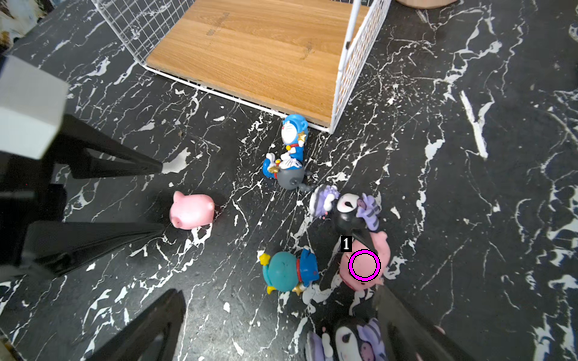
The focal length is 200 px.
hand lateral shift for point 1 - 0.065 metres to the right
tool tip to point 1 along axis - 0.053 metres
